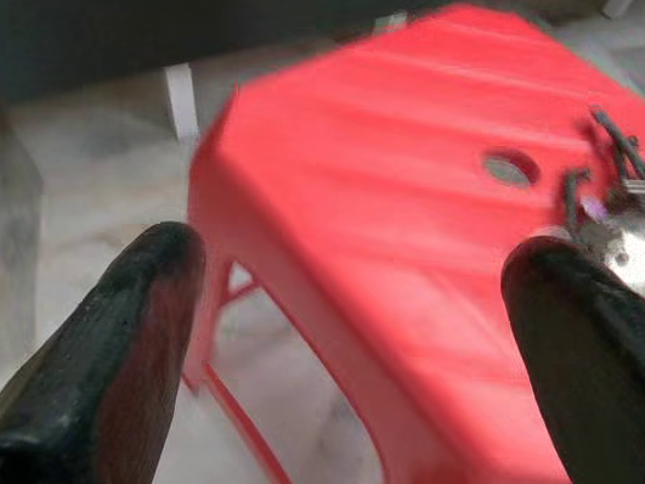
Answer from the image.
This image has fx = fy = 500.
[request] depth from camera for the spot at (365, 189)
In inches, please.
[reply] roughly 11.1 inches
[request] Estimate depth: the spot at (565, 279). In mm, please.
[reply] roughly 82 millimetres
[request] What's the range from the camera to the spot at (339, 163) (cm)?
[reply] roughly 29.1 centimetres
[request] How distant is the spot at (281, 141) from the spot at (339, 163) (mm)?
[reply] roughly 38 millimetres
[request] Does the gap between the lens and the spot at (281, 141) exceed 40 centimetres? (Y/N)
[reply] N
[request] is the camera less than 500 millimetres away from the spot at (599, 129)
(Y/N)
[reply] Y
